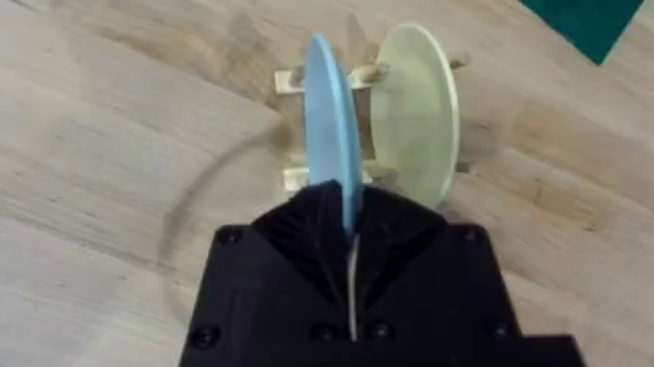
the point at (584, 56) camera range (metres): 0.373
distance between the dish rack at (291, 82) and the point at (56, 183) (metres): 0.172
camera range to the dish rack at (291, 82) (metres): 0.332
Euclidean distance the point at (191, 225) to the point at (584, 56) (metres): 0.328
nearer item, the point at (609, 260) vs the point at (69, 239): point at (69, 239)
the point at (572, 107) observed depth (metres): 0.375
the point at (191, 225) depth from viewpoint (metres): 0.347
